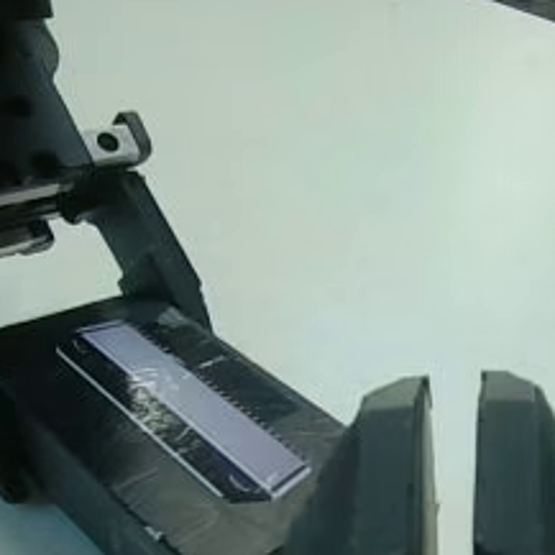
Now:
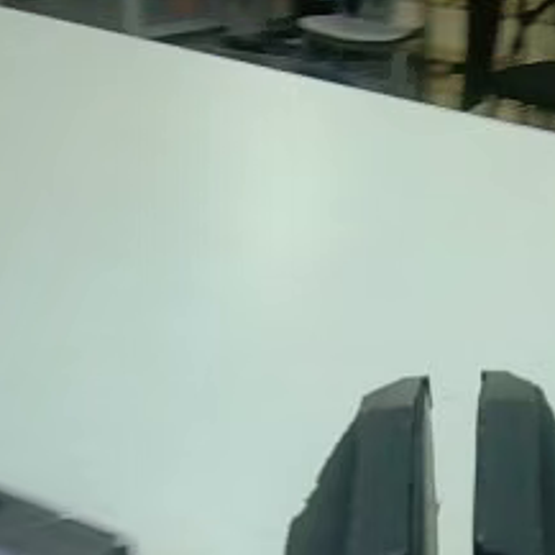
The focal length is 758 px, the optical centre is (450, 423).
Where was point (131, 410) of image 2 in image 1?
[393, 339]
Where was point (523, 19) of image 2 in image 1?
out of view
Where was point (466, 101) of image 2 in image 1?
out of view
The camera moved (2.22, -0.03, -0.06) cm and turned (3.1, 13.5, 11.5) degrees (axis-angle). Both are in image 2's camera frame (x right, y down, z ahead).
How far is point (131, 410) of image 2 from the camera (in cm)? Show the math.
Match in image 1: (393, 339)
Lens distortion: small
Corrected for the turn = (393, 339) rotated by (-3.1, -13.5, -11.5) degrees = (196, 409)
Parallax in x = 196 - 131 = 65 px
Pixels from centre = 196 - 450 = -254 px
Depth = (focal length * move right - pixels from centre * move ahead) / parallax = (758 * 2.22 - (-254) * (-0.06)) / 65 = (1682.76 - 15.24) / 65 = 1667.52 / 65 = 25.7 cm
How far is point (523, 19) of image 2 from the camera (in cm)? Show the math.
Match in image 1: out of view, so can't triangulate
Depth by eye: about 242.9 cm
